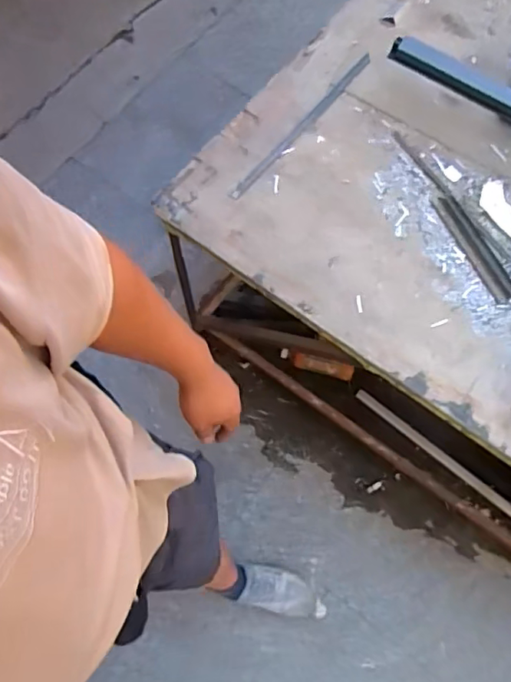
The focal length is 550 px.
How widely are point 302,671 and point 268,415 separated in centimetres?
64.5

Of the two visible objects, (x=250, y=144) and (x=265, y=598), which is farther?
(x=265, y=598)

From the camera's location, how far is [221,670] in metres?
1.363

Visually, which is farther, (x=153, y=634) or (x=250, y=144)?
(x=153, y=634)

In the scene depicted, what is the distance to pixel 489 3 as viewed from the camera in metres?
1.168

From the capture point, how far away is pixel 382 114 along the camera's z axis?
107.3cm

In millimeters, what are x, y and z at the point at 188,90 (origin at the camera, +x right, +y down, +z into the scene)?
(-235, -878, 1912)

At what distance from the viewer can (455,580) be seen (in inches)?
55.86

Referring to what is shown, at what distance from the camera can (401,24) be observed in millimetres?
1137

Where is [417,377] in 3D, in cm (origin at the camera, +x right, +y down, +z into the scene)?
(26.3, 5.9, 88.7)

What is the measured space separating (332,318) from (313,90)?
487 millimetres

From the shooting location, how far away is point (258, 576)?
1.344 meters

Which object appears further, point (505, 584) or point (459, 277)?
point (505, 584)

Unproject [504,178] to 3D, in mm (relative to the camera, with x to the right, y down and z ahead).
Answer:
(477, -311, 1045)

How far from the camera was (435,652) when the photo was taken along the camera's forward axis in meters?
1.358

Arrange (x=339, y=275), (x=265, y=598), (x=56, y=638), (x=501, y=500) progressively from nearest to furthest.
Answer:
(x=56, y=638) → (x=339, y=275) → (x=265, y=598) → (x=501, y=500)

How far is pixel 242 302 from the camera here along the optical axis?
5.304 ft

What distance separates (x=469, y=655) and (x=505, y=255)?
39.58 inches

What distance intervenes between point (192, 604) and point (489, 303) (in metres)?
1.027

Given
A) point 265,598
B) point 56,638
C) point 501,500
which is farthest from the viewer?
point 501,500

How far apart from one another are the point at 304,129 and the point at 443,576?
45.52 inches

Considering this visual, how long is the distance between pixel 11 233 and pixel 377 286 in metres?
0.764

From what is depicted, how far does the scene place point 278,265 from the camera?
3.129ft
